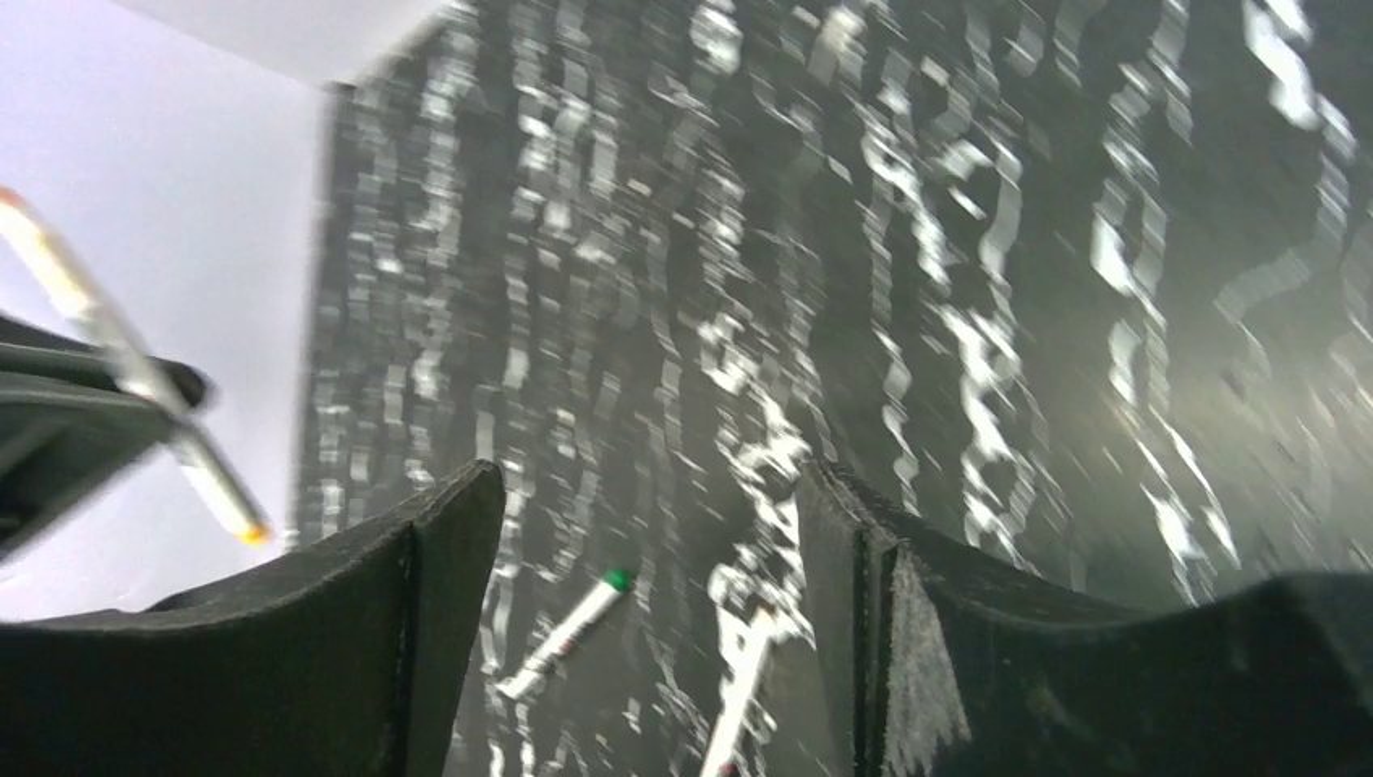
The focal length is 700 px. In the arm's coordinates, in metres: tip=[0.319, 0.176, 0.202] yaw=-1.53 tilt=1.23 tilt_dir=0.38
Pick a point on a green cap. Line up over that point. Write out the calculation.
Green cap: at (622, 578)
Going straight down, the gripper lands at: (969, 510)
Offset right in the image ≈ -0.196 m
Offset up in the image ≈ -0.030 m
Image right, in the arm's axes = (cos(yaw), sin(yaw)) = (cos(-1.53), sin(-1.53)) = (0.041, -0.999)
Image up, in the arm's axes = (-sin(yaw), cos(yaw)) = (0.999, 0.041)
Move = offset right * image right + offset up * image up = -0.196 * (0.041, -0.999) + (-0.030) * (0.999, 0.041) = (-0.038, 0.195) m
New position = tip + move = (0.319, 0.176) + (-0.038, 0.195) = (0.281, 0.371) m
Length of the move = sqrt((-0.038)^2 + 0.195^2) = 0.199 m
Lined up to begin with (within 0.02 m)? 0.199 >= 0.02, so no
